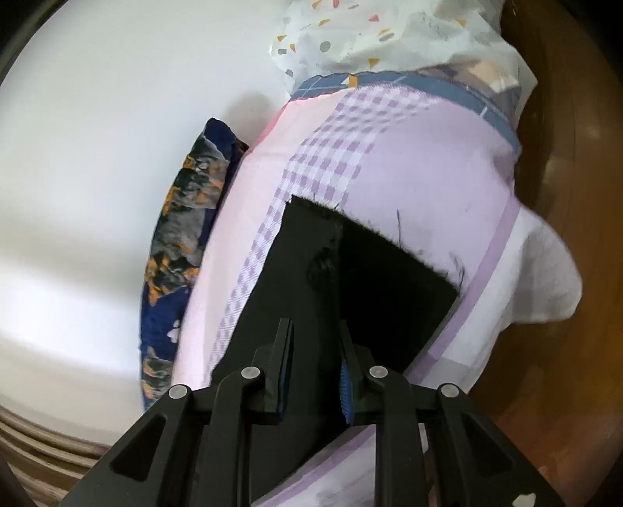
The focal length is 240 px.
Need depth of the spot at (305, 120) from the camera. (Unit: cm) Digits only.
33.4
Is the spot at (240, 149) at less than 34 centimetres from the camera? (yes/no)
no
What margin of depth does the spot at (131, 335) have over the spot at (322, 236)? (Unit: cm) Digits only.
42.8
Estimate depth: the spot at (311, 445). (Unit: cm) Digits only.
13.6
Camera-wise, the spot at (314, 128) or the spot at (147, 183), which is closer?
spot at (314, 128)
